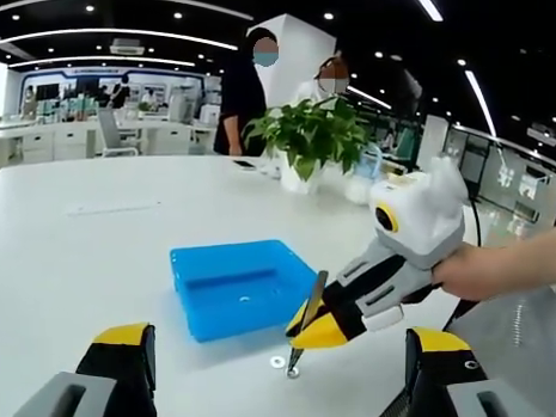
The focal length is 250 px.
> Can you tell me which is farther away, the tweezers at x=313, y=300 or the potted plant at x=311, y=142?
the potted plant
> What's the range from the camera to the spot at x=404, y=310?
34.1 cm
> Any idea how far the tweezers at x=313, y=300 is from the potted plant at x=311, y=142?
57.5 cm
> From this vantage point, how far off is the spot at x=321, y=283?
20.2 cm
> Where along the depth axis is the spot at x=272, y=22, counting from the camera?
280.8 cm
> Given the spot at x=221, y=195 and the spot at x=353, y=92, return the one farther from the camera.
the spot at x=353, y=92
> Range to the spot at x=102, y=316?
22.7 cm
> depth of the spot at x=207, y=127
306.0 cm
